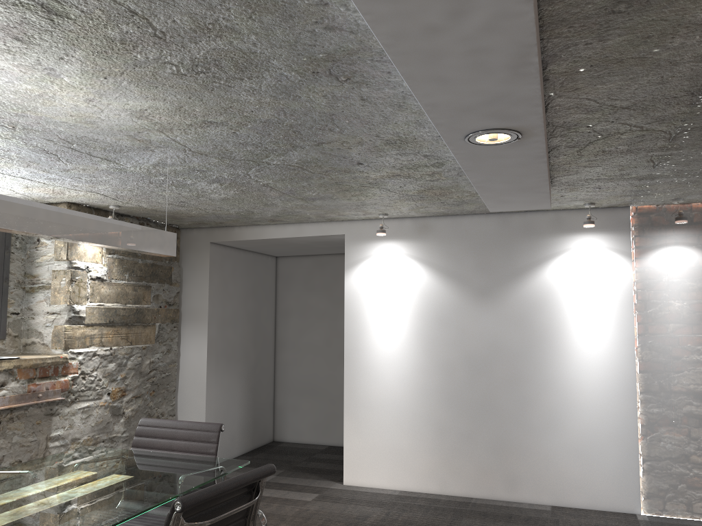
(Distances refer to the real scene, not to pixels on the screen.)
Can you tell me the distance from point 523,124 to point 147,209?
331 centimetres

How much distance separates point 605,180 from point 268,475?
2.62m

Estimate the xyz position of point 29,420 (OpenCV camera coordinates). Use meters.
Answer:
(-2.07, 1.02, 3.93)

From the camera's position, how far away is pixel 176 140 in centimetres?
281

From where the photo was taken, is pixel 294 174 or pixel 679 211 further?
pixel 294 174

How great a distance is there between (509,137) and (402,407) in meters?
3.00

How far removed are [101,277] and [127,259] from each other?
1.15ft

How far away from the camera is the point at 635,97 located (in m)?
2.22

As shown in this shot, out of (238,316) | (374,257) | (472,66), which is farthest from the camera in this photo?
(238,316)

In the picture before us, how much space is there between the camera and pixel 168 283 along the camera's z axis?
17.6 ft

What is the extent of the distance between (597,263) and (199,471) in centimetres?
320

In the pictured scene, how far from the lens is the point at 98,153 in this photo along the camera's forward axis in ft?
9.94

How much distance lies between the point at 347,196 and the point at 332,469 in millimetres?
2636

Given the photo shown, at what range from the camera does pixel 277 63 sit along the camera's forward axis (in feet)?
6.36

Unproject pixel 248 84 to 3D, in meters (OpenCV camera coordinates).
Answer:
(-0.36, -0.62, 2.12)

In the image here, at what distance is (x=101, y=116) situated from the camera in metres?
2.47

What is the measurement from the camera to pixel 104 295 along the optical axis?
4.60 metres

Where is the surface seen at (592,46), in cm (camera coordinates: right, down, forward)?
(72, -65, 181)

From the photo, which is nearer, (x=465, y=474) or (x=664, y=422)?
(x=664, y=422)

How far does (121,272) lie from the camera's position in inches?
188

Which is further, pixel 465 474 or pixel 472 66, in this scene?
pixel 465 474

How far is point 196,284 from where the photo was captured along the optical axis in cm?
549

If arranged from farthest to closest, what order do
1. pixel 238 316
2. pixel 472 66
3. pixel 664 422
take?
pixel 238 316
pixel 664 422
pixel 472 66
